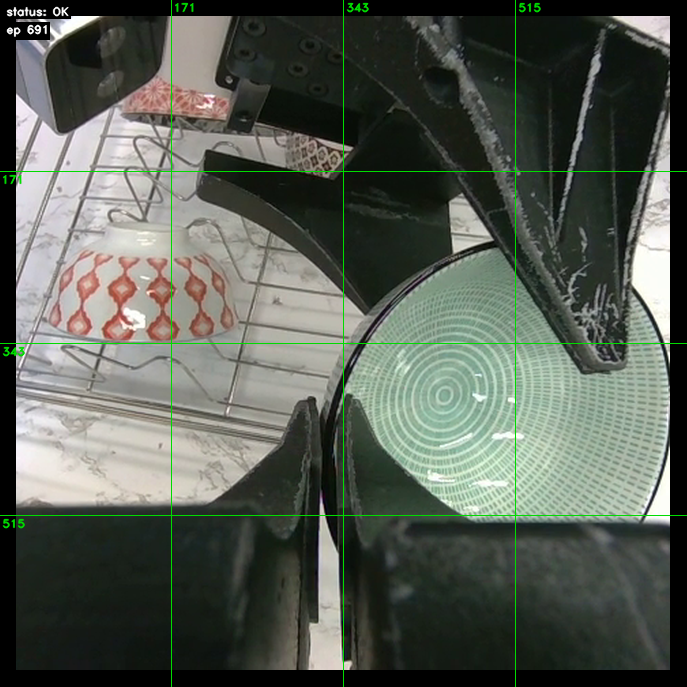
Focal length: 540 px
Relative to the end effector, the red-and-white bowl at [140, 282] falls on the left.
